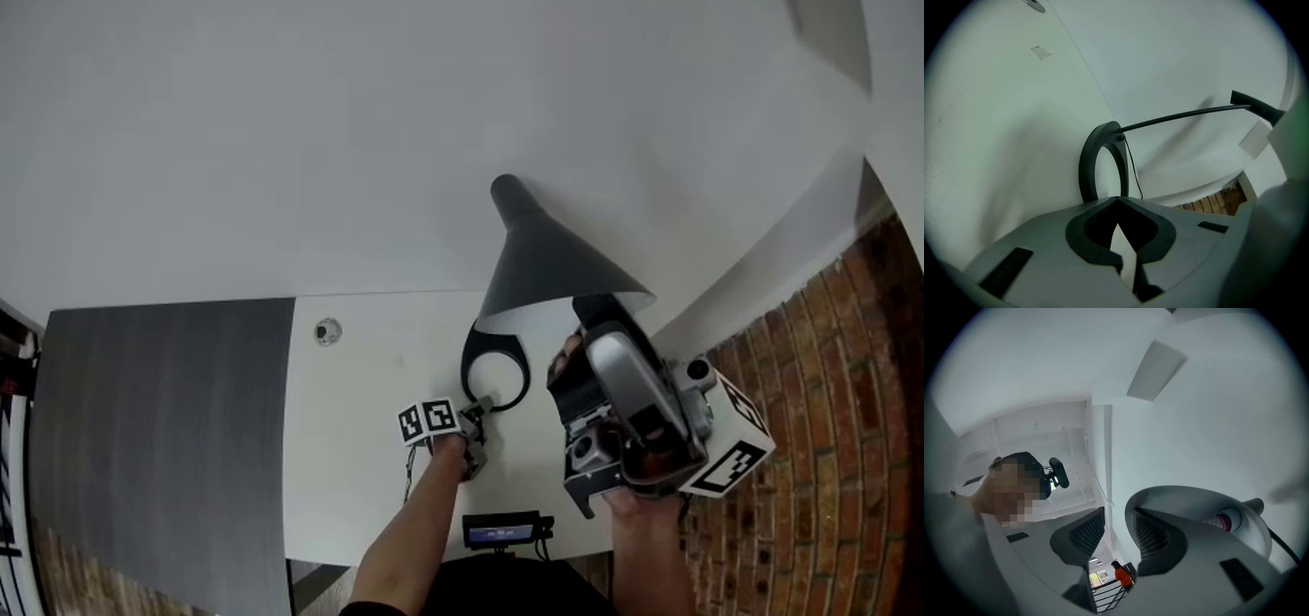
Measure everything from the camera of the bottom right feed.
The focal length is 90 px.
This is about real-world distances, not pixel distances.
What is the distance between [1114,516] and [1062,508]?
6.548 ft

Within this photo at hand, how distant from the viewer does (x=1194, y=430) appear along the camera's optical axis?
23.0 cm

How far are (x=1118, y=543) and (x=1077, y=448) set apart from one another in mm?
2841

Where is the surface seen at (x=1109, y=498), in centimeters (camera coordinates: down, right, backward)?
(48.3, -13.6, -118.4)

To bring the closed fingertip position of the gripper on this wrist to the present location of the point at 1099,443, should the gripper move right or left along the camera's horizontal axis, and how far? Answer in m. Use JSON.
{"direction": "left", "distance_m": 0.203}

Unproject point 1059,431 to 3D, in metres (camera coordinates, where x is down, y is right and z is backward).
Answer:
(-0.528, -0.994, -1.306)

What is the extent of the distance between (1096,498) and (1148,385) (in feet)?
8.38

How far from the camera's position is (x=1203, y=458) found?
0.22 m

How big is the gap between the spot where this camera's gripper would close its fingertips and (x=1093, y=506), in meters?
3.13

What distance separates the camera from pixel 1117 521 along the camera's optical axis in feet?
3.97

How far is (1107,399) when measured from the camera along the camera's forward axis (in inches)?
15.58

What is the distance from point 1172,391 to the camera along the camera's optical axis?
25.2cm

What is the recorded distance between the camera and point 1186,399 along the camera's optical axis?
21.9cm

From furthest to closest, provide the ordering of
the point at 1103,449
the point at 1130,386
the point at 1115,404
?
1. the point at 1103,449
2. the point at 1115,404
3. the point at 1130,386

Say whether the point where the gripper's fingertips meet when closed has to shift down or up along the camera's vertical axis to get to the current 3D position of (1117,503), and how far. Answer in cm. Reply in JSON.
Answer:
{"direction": "down", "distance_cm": 42.8}

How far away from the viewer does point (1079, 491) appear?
229.7 cm

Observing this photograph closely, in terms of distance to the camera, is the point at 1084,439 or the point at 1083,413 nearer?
the point at 1083,413

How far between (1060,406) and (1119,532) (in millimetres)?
2211

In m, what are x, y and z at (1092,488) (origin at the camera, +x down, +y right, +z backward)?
(0.678, -0.718, -2.333)

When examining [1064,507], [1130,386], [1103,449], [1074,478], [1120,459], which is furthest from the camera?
[1064,507]

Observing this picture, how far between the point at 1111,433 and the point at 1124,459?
287mm

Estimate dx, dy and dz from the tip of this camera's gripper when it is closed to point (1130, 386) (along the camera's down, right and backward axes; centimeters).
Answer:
(-30.1, 4.3, -13.9)

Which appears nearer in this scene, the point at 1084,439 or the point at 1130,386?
the point at 1130,386

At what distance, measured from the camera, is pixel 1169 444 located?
0.33 metres

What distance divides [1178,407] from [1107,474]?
0.87m

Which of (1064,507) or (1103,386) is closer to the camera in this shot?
(1103,386)

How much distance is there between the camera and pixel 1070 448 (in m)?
1.55
